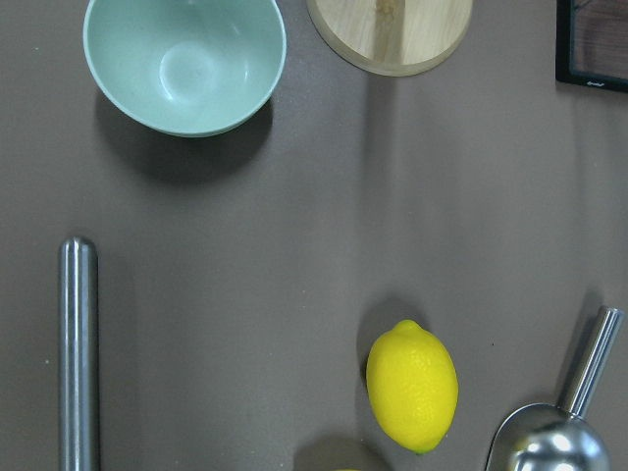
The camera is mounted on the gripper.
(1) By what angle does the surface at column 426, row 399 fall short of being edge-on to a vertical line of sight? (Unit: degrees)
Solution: 85
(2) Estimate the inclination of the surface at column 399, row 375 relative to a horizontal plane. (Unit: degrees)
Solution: 33
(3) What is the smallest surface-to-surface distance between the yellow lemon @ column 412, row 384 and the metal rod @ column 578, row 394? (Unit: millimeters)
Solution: 117
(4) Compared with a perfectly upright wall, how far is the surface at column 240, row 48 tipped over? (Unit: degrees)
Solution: 46
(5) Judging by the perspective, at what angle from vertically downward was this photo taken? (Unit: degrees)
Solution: 10
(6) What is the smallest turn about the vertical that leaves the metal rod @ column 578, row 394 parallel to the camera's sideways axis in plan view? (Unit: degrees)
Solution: 67
